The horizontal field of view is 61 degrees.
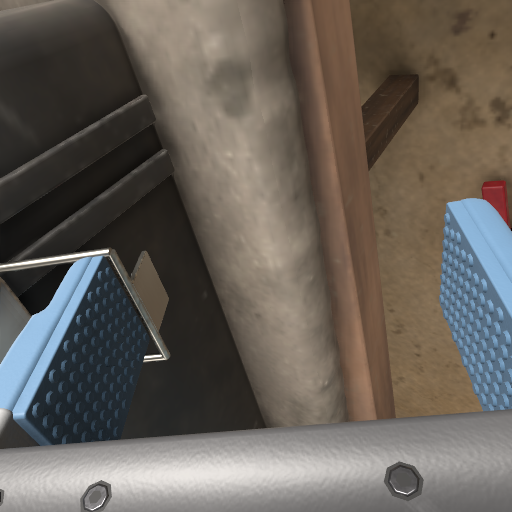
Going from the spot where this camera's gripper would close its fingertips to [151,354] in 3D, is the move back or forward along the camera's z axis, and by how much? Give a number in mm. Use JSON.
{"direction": "forward", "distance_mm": 29}

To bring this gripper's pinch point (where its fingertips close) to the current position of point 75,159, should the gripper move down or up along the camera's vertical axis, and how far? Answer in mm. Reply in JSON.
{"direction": "up", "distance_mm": 43}

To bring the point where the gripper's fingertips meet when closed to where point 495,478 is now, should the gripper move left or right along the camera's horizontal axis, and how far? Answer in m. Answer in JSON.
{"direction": "right", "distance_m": 0.024}

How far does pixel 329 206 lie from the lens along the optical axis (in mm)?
225

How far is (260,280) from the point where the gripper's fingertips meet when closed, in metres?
0.105

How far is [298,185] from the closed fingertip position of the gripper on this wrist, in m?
0.083

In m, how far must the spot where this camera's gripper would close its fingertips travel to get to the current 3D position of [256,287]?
0.111

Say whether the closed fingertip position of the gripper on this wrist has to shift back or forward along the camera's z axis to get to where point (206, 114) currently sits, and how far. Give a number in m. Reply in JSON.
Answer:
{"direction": "forward", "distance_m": 0.050}

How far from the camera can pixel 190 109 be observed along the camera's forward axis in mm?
184

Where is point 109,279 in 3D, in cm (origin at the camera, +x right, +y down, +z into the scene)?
(-4.3, 0.7, 12.8)

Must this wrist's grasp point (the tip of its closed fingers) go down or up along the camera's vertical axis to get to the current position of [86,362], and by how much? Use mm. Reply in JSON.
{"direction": "down", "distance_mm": 20}

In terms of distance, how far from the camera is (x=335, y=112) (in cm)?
19.9

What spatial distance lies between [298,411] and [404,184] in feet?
2.719

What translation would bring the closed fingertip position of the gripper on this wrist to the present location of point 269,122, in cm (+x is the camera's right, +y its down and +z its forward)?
(-0.1, -6.1, 4.6)

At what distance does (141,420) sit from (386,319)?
1.231 metres

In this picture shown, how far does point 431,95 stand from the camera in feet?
2.846

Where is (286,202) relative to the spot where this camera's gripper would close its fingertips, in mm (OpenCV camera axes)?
(8, -32, 70)

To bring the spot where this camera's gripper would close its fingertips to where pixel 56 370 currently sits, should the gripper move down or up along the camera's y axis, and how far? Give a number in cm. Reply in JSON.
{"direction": "down", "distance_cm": 1.9}

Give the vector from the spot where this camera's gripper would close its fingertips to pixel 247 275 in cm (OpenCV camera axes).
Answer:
(-1.1, 0.4, 10.8)

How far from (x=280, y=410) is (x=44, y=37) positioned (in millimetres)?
279
